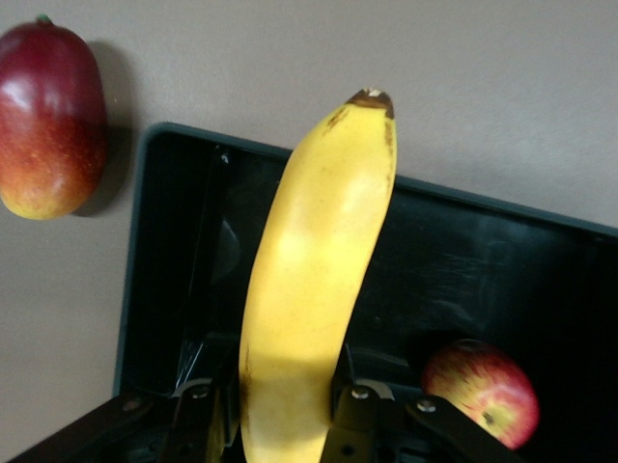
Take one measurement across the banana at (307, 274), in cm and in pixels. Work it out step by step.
Real size ≈ 3.6 cm
Endpoints: (255, 261), (359, 288)
Size in the image = √((359 − 255)² + (288 − 261)²) = 107 px
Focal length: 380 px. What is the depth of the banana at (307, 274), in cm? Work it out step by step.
Depth = focal length × real size ÷ size in the image = 380 × 3.6 ÷ 107 = 12.8 cm
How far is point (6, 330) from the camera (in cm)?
30.5
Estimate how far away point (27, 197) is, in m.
0.229
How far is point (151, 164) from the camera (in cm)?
18.4
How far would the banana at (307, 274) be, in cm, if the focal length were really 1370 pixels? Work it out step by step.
Depth = focal length × real size ÷ size in the image = 1370 × 3.6 ÷ 107 = 46.1 cm
